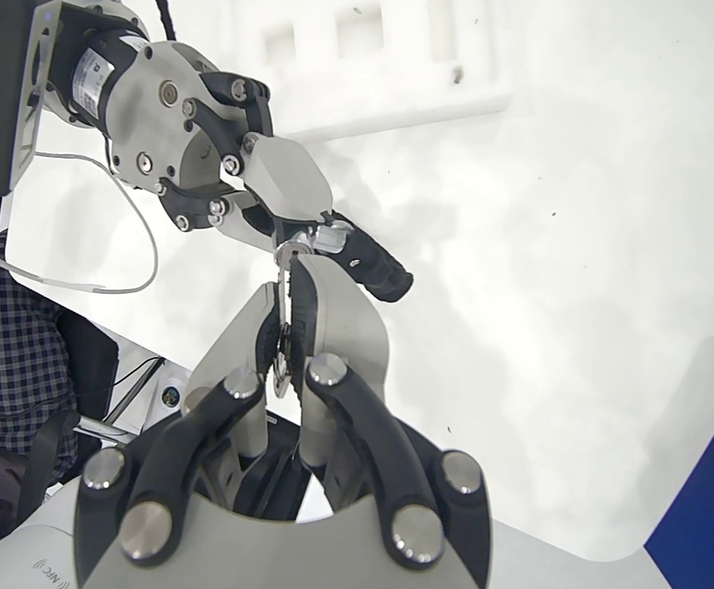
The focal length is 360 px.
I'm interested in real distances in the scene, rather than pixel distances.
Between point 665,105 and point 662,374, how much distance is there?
10.54 inches

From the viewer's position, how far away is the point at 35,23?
0.273ft

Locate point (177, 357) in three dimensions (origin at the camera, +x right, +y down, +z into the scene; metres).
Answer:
(-0.260, 0.093, 0.493)

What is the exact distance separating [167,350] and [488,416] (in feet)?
1.412

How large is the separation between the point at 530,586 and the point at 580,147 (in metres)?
1.245

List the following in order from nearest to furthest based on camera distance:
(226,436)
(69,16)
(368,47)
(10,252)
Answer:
(226,436) → (69,16) → (368,47) → (10,252)

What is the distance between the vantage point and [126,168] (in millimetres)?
185

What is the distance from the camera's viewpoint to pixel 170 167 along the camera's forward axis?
0.179 m

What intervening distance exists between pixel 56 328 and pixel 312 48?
0.708 meters

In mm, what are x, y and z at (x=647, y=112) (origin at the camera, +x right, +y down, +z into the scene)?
(285, -178, 373)

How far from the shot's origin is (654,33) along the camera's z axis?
14.20 inches

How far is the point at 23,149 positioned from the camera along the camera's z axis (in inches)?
4.28

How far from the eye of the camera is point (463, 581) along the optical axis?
57 millimetres

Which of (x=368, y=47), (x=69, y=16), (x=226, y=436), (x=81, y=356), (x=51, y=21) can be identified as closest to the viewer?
(x=226, y=436)

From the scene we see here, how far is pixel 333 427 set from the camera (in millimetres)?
83

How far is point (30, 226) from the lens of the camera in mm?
509

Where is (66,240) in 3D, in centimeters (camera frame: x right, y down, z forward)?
(-45.8, -8.4, 50.1)

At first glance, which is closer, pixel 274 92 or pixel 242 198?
pixel 242 198

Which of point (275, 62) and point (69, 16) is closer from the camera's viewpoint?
point (69, 16)

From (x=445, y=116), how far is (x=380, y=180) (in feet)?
0.307

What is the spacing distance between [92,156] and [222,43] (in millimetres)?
267

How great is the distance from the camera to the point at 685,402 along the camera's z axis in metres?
0.398

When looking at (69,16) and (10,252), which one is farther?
(10,252)
